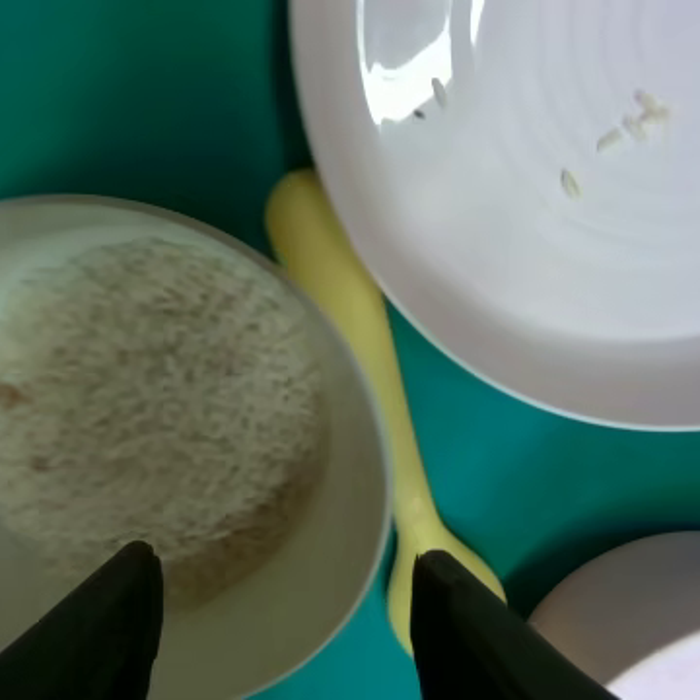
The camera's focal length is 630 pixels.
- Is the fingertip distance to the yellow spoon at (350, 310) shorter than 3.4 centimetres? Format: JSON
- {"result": false}
